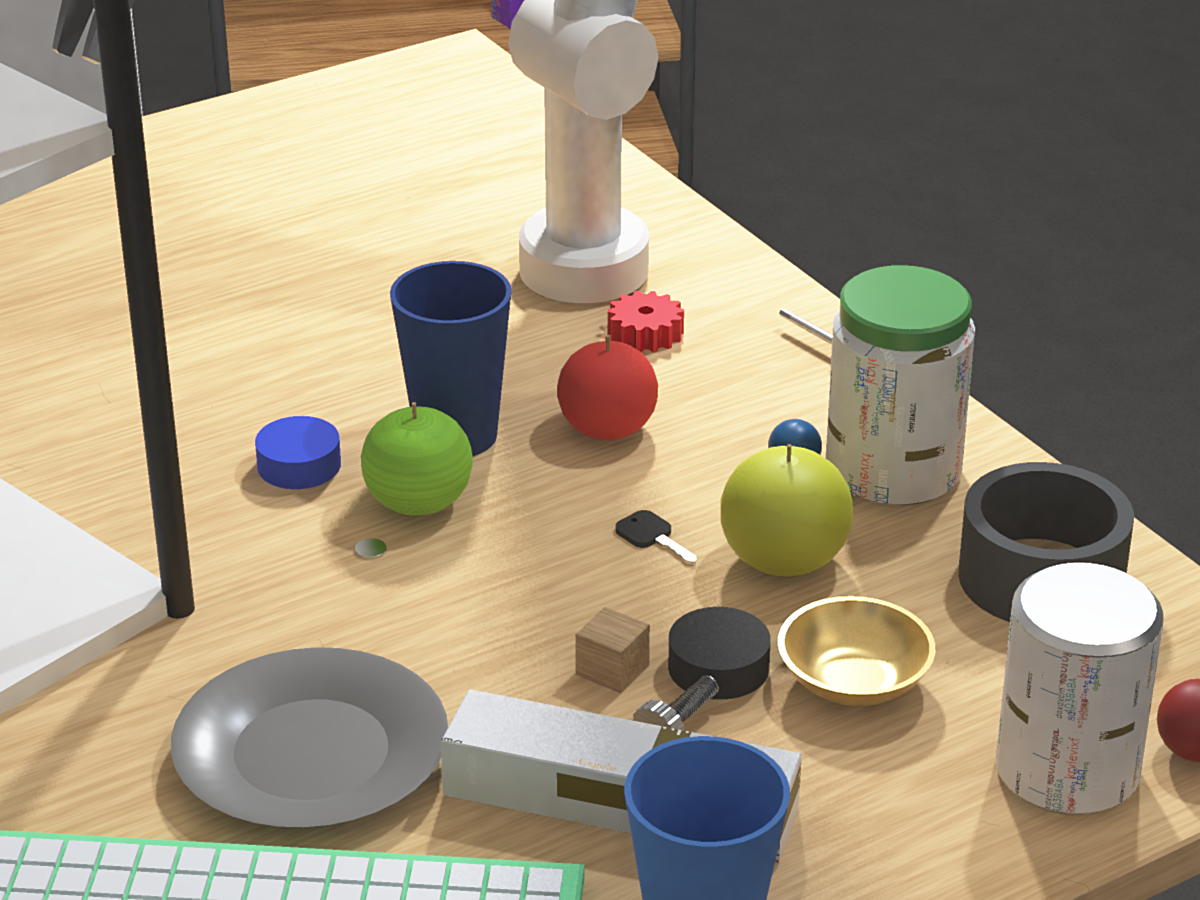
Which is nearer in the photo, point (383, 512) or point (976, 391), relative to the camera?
point (383, 512)

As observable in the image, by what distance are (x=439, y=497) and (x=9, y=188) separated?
14.03 inches

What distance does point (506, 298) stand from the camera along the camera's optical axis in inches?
62.30

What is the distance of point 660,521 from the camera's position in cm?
156.6

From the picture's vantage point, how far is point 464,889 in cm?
129.5

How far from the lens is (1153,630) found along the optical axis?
1312 mm

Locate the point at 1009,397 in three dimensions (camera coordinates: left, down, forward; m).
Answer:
(-0.462, -0.059, 3.028)

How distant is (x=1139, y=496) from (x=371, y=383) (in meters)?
1.378

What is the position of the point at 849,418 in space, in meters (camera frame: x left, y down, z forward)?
(-0.145, -0.018, 1.560)

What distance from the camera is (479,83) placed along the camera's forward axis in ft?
6.709

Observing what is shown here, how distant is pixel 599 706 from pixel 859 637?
0.494 ft

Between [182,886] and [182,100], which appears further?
[182,100]

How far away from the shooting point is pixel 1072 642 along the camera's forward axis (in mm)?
1301

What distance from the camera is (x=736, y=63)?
3731 millimetres

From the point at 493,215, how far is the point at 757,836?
2.469 ft

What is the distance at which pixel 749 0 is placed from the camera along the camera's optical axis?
12.802 feet

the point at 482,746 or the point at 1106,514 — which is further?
the point at 1106,514
